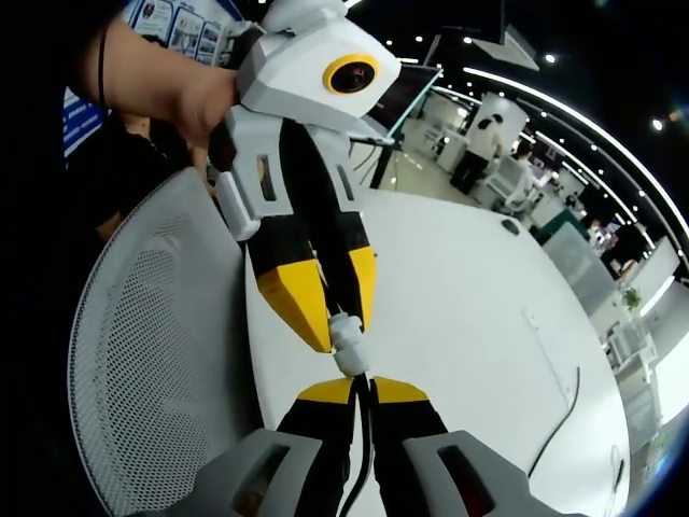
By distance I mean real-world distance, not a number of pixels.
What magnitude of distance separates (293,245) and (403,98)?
1.915 ft

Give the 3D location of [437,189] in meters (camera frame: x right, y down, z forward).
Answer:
(1.195, -1.149, 3.015)

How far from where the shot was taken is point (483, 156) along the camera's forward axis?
2715 mm

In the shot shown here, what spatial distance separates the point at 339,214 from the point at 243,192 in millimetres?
56

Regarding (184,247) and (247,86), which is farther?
(184,247)

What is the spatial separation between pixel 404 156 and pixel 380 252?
12.512 ft

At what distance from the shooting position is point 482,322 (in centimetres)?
39.0

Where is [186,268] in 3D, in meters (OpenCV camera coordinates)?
(-0.191, 0.000, 0.208)

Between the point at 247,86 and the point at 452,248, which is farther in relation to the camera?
the point at 452,248

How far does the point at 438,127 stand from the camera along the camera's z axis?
12.592 feet

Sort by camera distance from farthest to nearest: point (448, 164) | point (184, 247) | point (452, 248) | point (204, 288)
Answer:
point (448, 164)
point (452, 248)
point (204, 288)
point (184, 247)

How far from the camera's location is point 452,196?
3025mm

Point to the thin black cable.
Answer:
(366,430)

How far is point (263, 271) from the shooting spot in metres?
0.093

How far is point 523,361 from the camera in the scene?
0.349 meters

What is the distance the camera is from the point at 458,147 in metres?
3.304

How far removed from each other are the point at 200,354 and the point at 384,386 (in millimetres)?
212

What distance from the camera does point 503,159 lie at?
2278 millimetres
